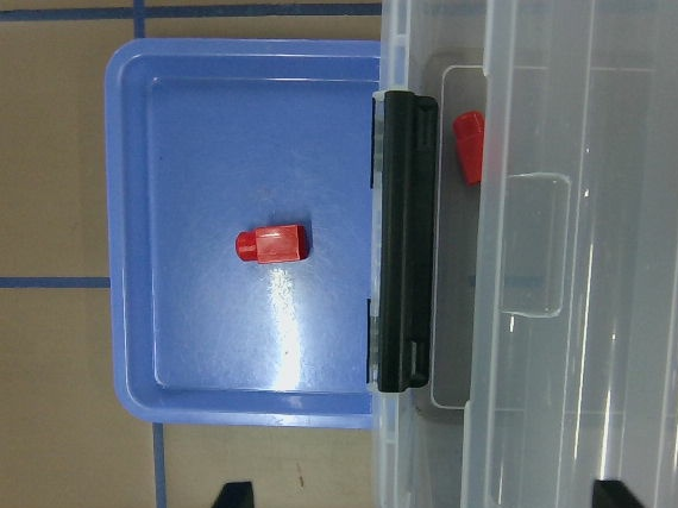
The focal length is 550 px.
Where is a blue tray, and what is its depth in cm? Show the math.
Position in the image: (233, 136)
Opposite edges: (236, 422), (243, 40)
Span in the image = √((243 − 236)² + (422 − 40)²) = 382 px
True span ≈ 32.8 cm
Depth = focal length × true span ÷ span in the image = 550 × 32.8 ÷ 382 = 47.2 cm
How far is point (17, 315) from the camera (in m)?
0.519
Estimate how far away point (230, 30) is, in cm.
48.2
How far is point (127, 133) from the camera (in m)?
0.478
